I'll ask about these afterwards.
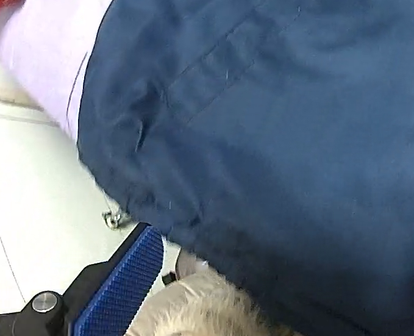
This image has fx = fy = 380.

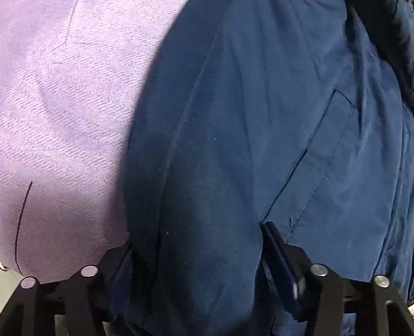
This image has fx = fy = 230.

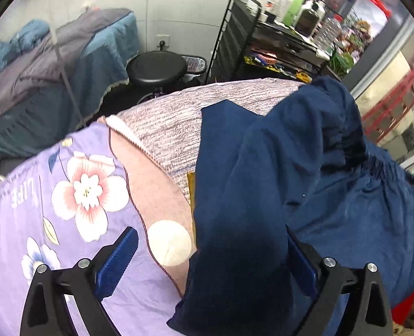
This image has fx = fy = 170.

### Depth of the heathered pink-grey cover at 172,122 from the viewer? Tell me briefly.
31.9 cm from the camera.

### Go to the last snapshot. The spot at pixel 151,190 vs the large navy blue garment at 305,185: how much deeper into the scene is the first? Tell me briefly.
The gap is 14.9 cm.

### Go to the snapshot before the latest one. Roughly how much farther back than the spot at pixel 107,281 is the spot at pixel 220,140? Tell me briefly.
Something like 4.1 cm.

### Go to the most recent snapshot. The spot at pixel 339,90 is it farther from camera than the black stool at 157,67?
No

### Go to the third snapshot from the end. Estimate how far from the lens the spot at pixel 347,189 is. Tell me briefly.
I'd say 18.5 cm.

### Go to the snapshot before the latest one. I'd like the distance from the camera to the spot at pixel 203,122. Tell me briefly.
The camera is 10.5 cm from the spot at pixel 203,122.

